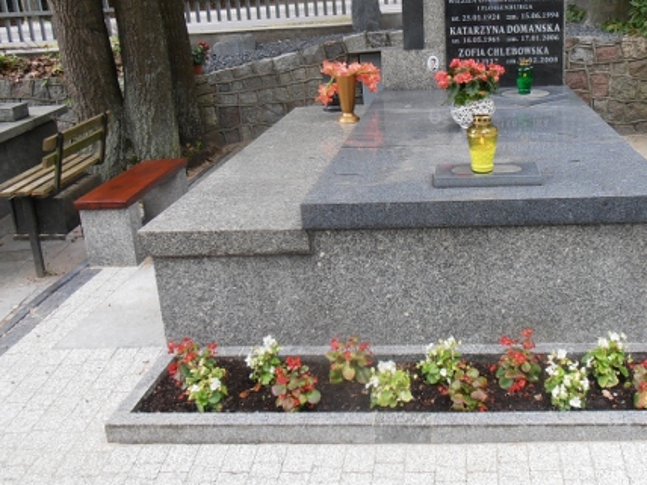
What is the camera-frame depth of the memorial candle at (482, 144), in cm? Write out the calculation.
Opposite edges: (482, 114), (482, 174)
Real span parallel to the image plane ≈ 25.9 cm
Apparent span = 174 - 114 = 60 px
Focal length ≈ 670 px
Depth = focal length × real span / apparent span = 670 × 25.9 / 60 = 289.2 cm
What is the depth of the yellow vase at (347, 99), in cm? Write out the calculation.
Opposite edges: (346, 75), (348, 123)
Real span parallel to the image plane ≈ 34.5 cm
Apparent span = √((348 - 346)² + (123 - 75)²) = 48 px
Depth = focal length × real span / apparent span = 670 × 34.5 / 48 = 481.6 cm
